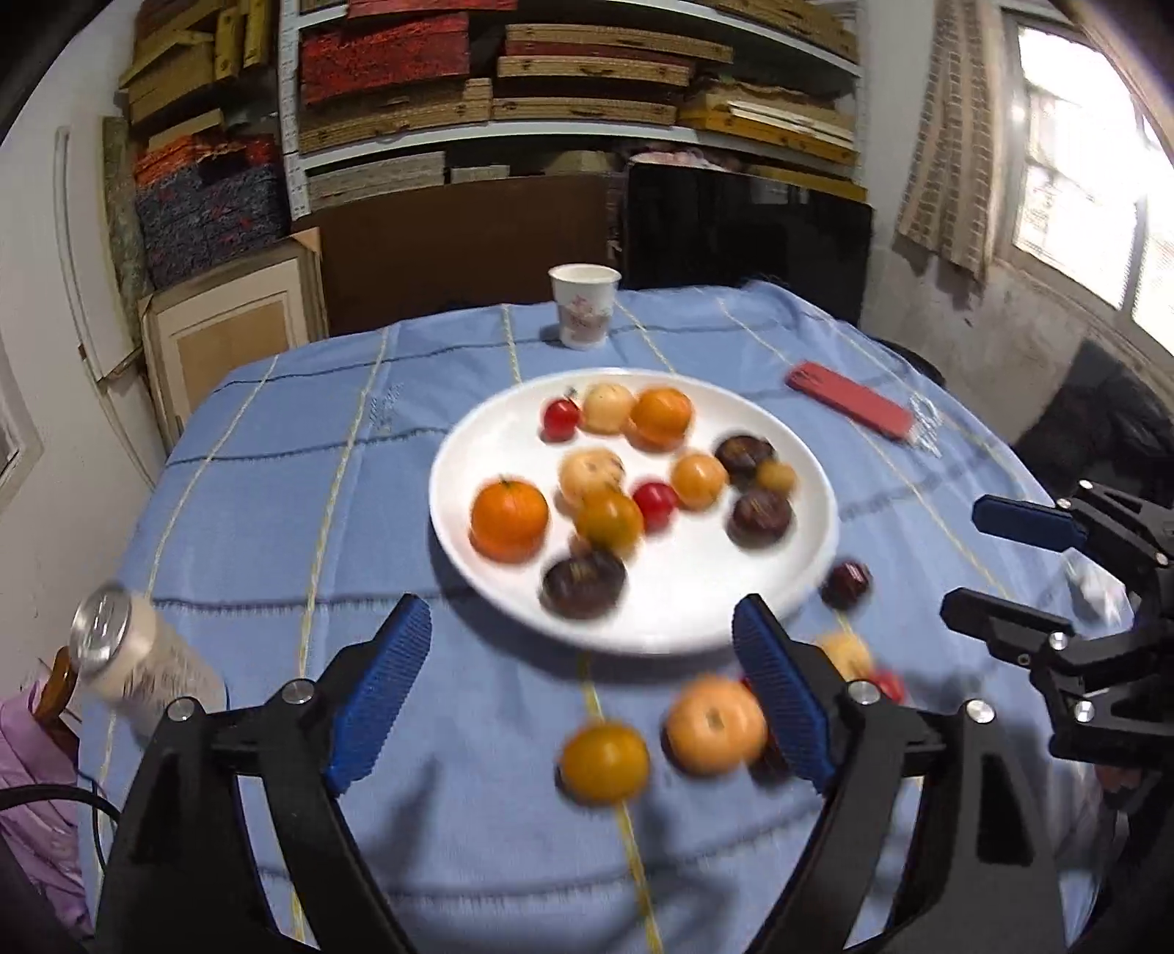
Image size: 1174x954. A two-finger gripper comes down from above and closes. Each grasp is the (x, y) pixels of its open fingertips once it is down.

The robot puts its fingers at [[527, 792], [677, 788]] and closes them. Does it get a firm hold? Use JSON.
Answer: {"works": true}

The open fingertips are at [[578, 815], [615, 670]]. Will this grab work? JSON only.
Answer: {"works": false, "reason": "blocked"}

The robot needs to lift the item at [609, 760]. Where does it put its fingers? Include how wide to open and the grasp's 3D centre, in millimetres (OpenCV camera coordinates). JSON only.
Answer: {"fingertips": [[538, 751], [668, 783]], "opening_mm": 59, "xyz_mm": [10, 123, 167]}

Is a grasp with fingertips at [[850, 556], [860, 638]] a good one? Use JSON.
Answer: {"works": true}

